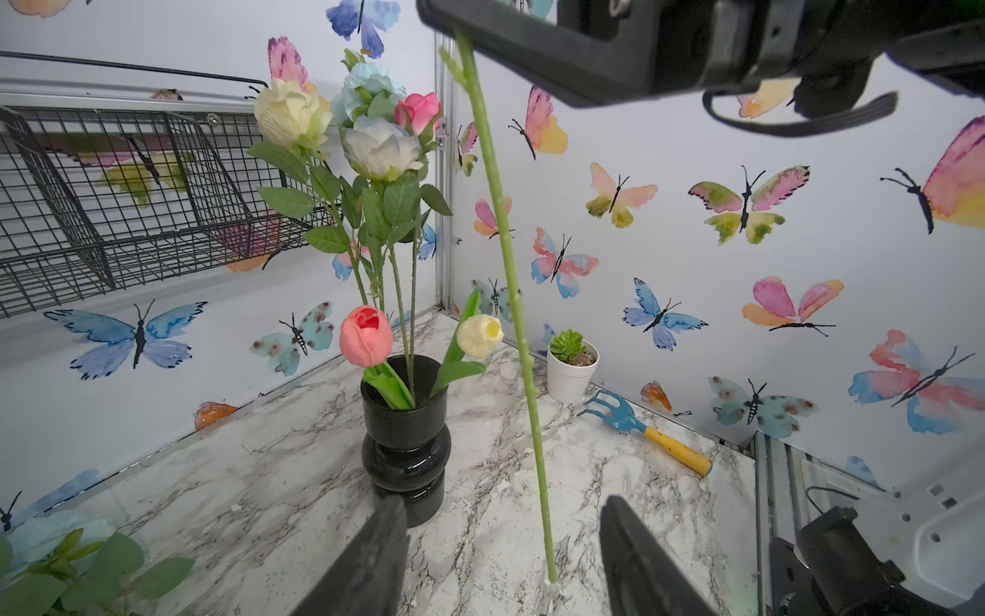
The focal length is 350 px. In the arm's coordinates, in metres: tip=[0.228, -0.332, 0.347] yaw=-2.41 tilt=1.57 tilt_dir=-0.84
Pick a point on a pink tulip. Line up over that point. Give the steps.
Pink tulip: at (367, 334)
Spot straight below the gripper: below the image
Error right in the image: about -0.081 m
Error up in the image: about 0.131 m
Image right, in the arm's axes = (cos(yaw), sin(yaw)) = (cos(-2.41), sin(-2.41)) = (-0.744, -0.668)
Image up, in the arm's axes = (-sin(yaw), cos(yaw)) = (0.668, -0.744)
Move = error right * image right + error up * image up = -0.081 * (-0.744, -0.668) + 0.131 * (0.668, -0.744) = (0.148, -0.043) m
Goal = tip + move = (0.228, -0.332) + (0.148, -0.043) = (0.376, -0.375) m
Distance to move = sqrt(0.148^2 + (-0.043)^2) = 0.154 m
Lined up already (within 0.02 m)? 0.154 >= 0.02, so no
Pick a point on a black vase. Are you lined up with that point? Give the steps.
Black vase: at (408, 437)
Spot straight below the gripper: below the image
Error right in the image: about -0.074 m
Error up in the image: about 0.201 m
Image right, in the arm's axes = (cos(yaw), sin(yaw)) = (cos(-2.41), sin(-2.41)) = (-0.744, -0.668)
Image up, in the arm's axes = (-sin(yaw), cos(yaw)) = (0.668, -0.744)
Move = error right * image right + error up * image up = -0.074 * (-0.744, -0.668) + 0.201 * (0.668, -0.744) = (0.189, -0.100) m
Goal = tip + move = (0.228, -0.332) + (0.189, -0.100) = (0.417, -0.432) m
Distance to move = sqrt(0.189^2 + (-0.100)^2) = 0.214 m
Lined up (within 0.02 m)? 0.214 >= 0.02, so no
